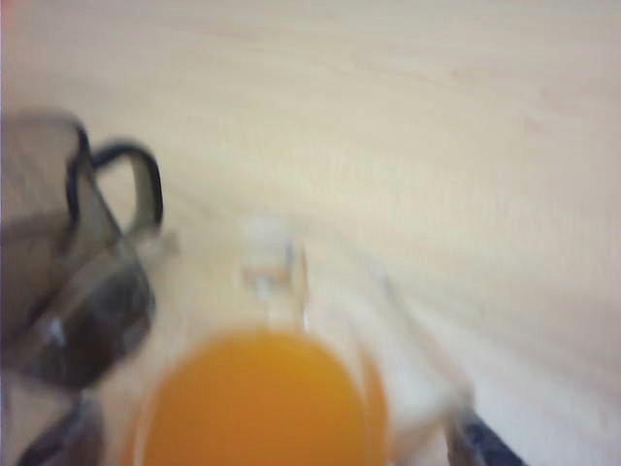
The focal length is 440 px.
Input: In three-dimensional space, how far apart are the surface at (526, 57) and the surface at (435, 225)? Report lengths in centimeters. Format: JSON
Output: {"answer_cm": 15.6}
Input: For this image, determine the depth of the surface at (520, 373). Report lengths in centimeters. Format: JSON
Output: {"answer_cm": 12.3}
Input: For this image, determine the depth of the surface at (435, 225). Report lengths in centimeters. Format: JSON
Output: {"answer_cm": 16.8}
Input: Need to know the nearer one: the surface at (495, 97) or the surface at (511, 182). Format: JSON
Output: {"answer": "surface at (511, 182)"}
